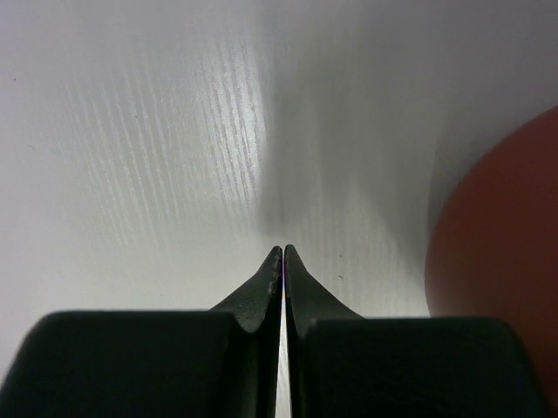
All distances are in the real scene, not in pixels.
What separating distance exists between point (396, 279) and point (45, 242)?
176 mm

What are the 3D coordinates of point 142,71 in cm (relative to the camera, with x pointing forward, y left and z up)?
(12.9, 5.4, 5.3)

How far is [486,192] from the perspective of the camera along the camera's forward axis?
5.07 inches

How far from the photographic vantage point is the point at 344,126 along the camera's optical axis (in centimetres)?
13.3

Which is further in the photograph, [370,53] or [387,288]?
[387,288]

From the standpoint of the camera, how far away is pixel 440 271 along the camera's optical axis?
0.464 feet

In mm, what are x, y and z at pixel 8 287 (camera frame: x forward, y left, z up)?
(188, 153, -43)

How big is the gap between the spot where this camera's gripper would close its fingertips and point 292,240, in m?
0.01

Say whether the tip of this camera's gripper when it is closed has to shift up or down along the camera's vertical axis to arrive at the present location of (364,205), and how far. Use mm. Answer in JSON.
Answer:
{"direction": "up", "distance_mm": 21}

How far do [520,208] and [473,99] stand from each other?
43mm

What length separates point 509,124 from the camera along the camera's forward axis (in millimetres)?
128

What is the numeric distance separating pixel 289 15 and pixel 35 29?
0.09m

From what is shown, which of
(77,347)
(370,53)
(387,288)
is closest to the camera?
(77,347)

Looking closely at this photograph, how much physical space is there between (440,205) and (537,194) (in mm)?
35

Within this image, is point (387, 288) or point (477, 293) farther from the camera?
point (387, 288)

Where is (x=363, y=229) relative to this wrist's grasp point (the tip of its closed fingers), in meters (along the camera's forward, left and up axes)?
(0.004, -0.037, 0.010)

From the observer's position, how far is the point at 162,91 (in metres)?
0.13

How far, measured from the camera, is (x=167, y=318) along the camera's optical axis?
0.113ft

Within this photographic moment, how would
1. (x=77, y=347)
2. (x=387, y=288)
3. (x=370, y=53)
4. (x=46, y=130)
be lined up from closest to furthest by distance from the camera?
(x=77, y=347) < (x=370, y=53) < (x=46, y=130) < (x=387, y=288)

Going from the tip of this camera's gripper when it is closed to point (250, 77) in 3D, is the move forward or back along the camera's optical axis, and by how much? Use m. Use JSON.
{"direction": "back", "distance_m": 0.022}

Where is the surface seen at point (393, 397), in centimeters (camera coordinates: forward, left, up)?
(2.9, -0.9, -1.6)

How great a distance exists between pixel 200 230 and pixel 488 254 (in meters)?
0.12

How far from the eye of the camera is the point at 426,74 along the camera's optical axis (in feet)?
0.40

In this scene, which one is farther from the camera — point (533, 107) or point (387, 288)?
point (387, 288)

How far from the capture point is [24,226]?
0.550ft

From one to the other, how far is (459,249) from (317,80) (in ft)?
0.28

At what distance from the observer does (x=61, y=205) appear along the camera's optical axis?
0.525 ft
